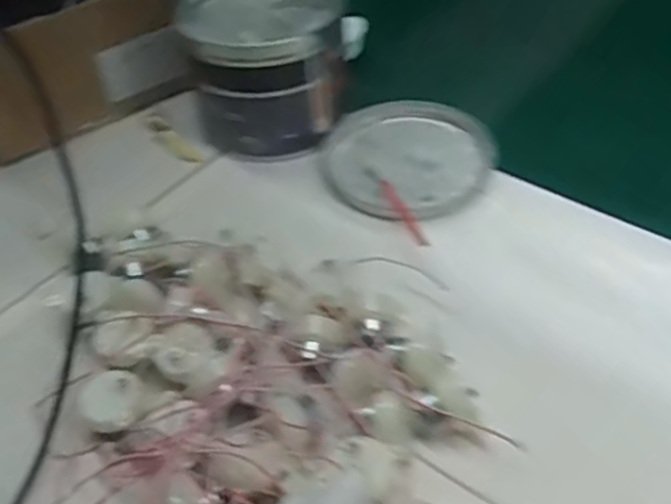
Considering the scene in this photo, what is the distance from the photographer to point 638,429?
1.207 feet

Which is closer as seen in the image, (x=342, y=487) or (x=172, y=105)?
(x=342, y=487)

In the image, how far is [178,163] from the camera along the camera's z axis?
1.765 feet

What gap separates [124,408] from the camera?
368mm

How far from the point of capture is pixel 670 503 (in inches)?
13.38

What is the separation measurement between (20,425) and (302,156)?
27.6 cm

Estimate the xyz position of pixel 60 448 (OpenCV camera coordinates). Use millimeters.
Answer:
(-145, 104, 371)

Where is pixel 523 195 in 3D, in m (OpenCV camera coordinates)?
(0.135, -0.040, 0.480)

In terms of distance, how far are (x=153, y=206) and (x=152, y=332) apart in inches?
5.43

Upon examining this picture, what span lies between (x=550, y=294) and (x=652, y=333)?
64 mm

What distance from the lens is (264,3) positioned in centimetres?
58.1

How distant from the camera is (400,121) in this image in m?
0.556

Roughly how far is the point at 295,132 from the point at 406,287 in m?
0.177

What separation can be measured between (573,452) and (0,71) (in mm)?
488

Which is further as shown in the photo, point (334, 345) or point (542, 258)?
point (542, 258)

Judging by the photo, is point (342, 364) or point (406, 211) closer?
point (342, 364)

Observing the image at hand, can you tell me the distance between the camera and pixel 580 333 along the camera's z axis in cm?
40.6

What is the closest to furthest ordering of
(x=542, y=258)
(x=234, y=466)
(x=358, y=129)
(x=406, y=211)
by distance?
(x=234, y=466) → (x=542, y=258) → (x=406, y=211) → (x=358, y=129)

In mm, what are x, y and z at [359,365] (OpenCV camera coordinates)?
(13, 60, 360)

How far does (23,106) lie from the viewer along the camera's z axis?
58.4 cm

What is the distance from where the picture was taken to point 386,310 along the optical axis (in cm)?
39.9

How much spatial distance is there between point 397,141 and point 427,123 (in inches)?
1.43

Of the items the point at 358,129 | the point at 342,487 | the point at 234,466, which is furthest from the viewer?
the point at 358,129
